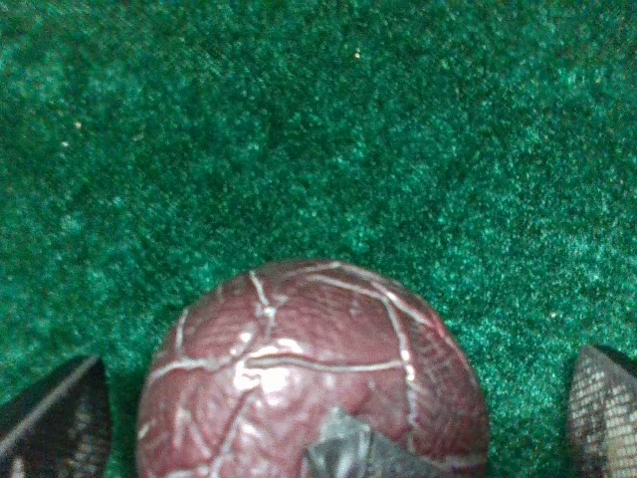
* **viewer distance to pixel (517, 415):** 14.2 centimetres.
* **viewer distance to pixel (160, 47):** 13.1 centimetres.
* **viewer distance to pixel (29, 168):** 13.2 centimetres.
* **viewer distance to pixel (363, 455):** 8.5 centimetres.
* **viewer distance to pixel (67, 244):** 13.4 centimetres.
* **viewer distance to pixel (53, 246):** 13.4 centimetres.
* **estimated depth of pixel (513, 72):** 13.4 centimetres.
* **line length pixel (517, 415) to pixel (363, 455):** 7.0 centimetres.
